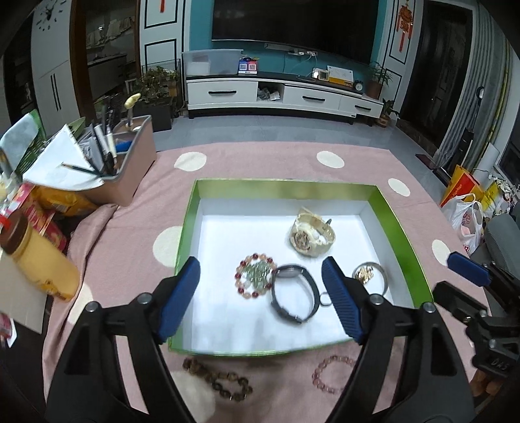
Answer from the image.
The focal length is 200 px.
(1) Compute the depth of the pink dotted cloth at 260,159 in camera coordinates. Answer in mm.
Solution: Maybe 420 millimeters.
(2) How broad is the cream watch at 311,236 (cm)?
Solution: 6.0 centimeters, roughly.
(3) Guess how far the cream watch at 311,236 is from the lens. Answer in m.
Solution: Depth: 0.243 meters.
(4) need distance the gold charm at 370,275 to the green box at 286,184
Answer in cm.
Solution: Approximately 17.2 centimeters.
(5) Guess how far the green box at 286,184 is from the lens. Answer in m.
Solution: Roughly 0.268 meters from the viewpoint.
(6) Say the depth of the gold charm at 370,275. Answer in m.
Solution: Maybe 0.228 meters.
